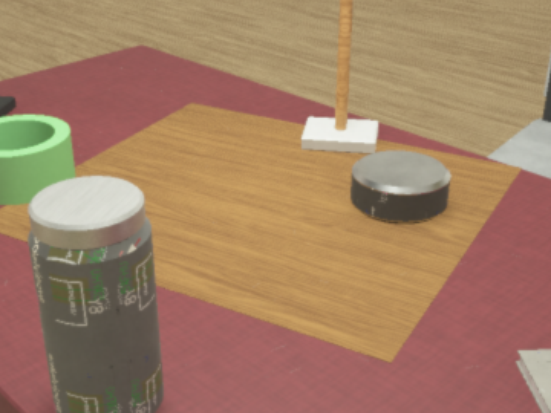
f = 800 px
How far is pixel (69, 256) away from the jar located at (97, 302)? approximately 3 centimetres
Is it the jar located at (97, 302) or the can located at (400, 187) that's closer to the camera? the jar
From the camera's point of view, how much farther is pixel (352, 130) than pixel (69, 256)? approximately 44 centimetres
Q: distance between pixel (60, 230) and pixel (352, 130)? approximately 49 centimetres
